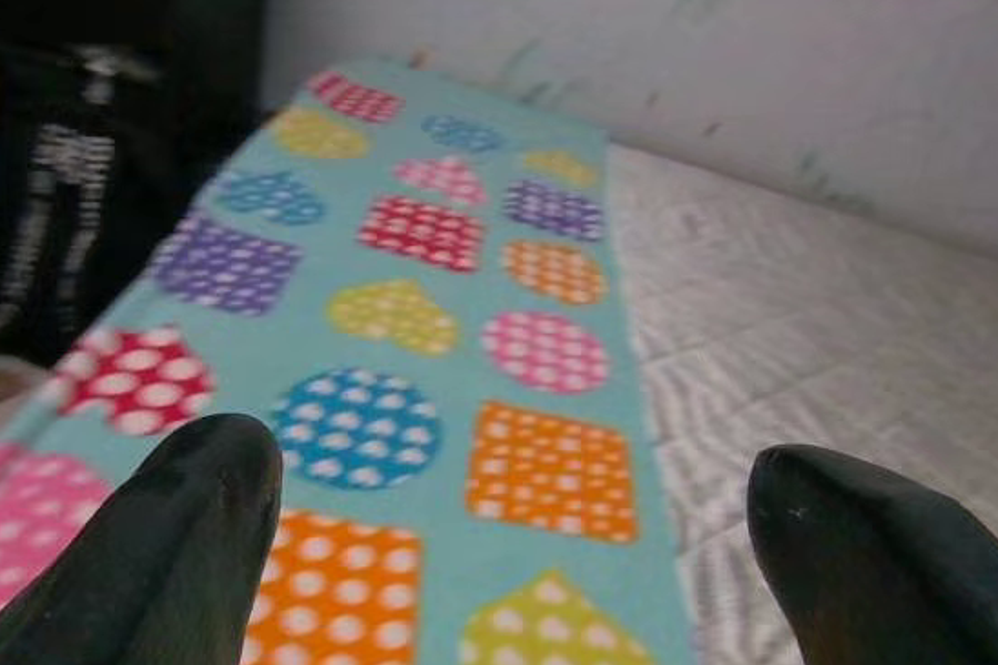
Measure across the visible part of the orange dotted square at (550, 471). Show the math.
Real size: about 13.3 cm
Opposite edges: (471, 455), (632, 488)
Size in pixels = sqrt((632 - 471)^2 + (488 - 455)^2) = 164 px
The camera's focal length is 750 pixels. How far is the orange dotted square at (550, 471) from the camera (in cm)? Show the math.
Depth = focal length * real size / size in pixels = 750 * 13.3 / 164 = 60.8 cm
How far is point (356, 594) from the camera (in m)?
0.456
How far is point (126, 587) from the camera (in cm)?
6.2
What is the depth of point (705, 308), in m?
0.886
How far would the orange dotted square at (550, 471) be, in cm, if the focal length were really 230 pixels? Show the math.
Depth = focal length * real size / size in pixels = 230 * 13.3 / 164 = 18.7 cm
